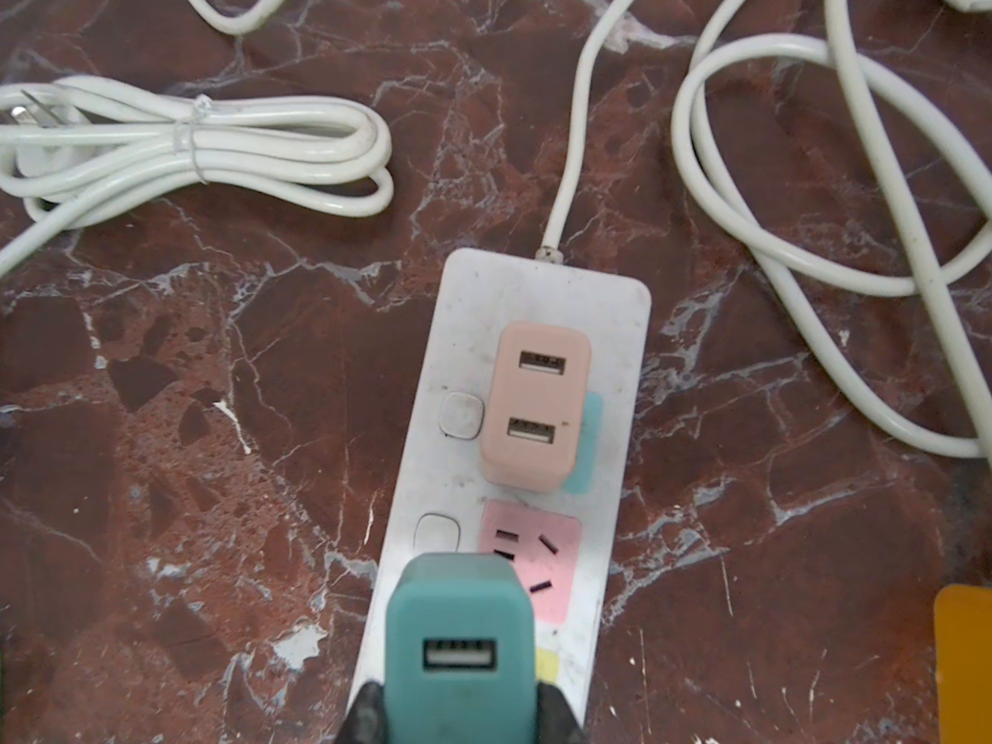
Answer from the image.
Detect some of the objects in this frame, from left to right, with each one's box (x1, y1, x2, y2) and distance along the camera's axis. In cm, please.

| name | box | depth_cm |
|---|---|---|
| white power plug | [10, 95, 107, 202] | 21.9 |
| white power strip | [352, 249, 651, 720] | 18.1 |

